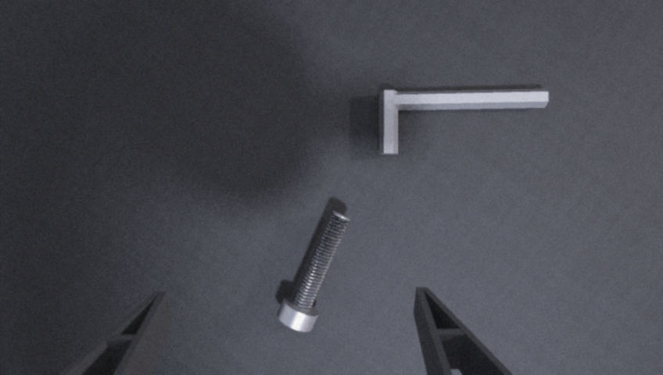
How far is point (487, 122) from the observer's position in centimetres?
21.5

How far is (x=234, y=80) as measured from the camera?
228 mm

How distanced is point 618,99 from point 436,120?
0.282 ft

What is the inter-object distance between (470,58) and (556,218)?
3.50 inches

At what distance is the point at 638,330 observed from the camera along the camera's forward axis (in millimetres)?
208

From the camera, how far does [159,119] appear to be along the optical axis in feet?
0.76

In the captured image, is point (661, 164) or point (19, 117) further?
point (19, 117)

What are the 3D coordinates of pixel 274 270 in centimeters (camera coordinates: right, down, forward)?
(-3.0, 4.3, 22.6)

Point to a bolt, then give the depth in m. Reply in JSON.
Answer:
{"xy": [300, 305], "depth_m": 0.211}

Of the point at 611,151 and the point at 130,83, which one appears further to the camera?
the point at 130,83

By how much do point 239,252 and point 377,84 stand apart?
11.2 centimetres

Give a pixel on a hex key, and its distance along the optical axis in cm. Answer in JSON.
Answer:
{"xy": [447, 101], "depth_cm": 20.9}

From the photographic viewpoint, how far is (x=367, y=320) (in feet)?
0.73

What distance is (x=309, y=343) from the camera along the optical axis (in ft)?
0.74

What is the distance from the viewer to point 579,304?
0.21m

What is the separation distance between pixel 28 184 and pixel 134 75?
3.36 inches

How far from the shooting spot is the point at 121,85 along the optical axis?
0.23m

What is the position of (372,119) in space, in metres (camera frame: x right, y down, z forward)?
(0.021, -0.035, 0.221)
